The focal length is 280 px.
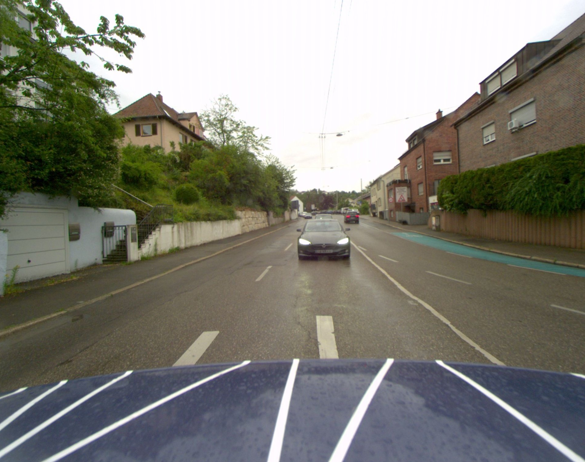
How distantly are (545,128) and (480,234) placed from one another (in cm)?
610

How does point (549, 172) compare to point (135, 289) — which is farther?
point (549, 172)

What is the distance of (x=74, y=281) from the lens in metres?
8.36

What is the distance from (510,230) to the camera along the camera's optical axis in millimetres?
13432

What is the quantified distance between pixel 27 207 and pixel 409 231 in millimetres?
22691

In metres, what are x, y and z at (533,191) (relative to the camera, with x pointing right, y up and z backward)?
(10.06, 1.66, -11.41)

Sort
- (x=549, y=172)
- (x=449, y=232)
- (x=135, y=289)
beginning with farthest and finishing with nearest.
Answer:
(x=449, y=232), (x=549, y=172), (x=135, y=289)

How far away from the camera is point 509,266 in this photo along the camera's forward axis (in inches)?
360

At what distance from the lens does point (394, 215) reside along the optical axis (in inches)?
1367

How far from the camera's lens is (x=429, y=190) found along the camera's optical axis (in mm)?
27739

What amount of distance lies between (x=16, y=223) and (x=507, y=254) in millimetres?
16654

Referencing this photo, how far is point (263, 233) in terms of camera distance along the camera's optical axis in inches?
983

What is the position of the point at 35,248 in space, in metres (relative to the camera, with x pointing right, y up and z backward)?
(-7.56, -0.51, -8.37)

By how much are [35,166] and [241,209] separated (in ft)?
63.8

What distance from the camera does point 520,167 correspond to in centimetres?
1209

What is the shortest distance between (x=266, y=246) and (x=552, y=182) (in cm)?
1321

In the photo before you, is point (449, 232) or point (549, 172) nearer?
point (549, 172)

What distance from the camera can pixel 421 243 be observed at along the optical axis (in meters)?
15.5

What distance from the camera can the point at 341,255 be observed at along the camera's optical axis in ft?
32.9

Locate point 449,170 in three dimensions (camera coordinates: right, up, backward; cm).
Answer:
(1567, 610, -2737)

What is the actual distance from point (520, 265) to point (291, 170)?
42.5 meters

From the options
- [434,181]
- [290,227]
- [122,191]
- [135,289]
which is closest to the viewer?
[135,289]
